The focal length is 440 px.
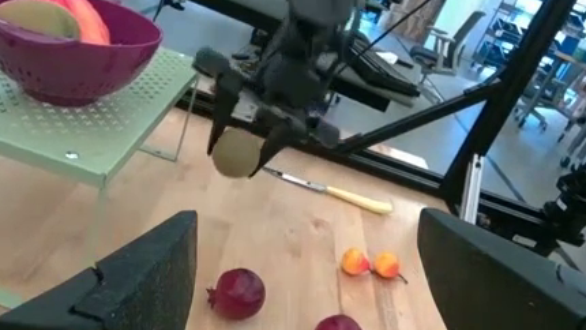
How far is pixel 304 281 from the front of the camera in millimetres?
511

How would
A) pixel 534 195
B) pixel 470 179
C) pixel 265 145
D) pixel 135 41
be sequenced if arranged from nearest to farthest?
1. pixel 135 41
2. pixel 265 145
3. pixel 470 179
4. pixel 534 195

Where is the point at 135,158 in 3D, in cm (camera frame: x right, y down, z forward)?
(-21.9, -0.9, 59.9)

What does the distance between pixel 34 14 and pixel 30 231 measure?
9.01 inches

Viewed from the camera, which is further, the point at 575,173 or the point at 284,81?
the point at 575,173

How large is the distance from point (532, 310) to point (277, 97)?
409 mm

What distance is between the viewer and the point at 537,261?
3.13 inches

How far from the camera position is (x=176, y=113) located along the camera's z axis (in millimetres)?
761

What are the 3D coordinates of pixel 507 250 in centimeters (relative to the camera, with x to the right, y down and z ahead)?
(3.9, 1.6, 8.4)

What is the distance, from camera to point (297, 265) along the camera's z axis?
53.1cm

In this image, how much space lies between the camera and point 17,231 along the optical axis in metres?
0.417

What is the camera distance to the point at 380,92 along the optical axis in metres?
1.148

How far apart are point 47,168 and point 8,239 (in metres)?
0.169

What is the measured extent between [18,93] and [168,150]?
12.08 inches

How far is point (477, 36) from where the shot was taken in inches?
183.06

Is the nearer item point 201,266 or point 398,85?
point 201,266

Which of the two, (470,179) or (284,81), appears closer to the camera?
(284,81)

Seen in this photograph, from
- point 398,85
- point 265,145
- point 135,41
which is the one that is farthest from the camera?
point 398,85

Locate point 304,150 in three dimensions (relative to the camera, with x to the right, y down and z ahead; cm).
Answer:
(2.0, -2.7, 81.4)

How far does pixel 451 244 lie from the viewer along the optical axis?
0.092 meters

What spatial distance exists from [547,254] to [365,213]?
1.394 ft

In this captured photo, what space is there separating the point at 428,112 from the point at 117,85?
572 millimetres

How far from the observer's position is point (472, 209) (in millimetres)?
778
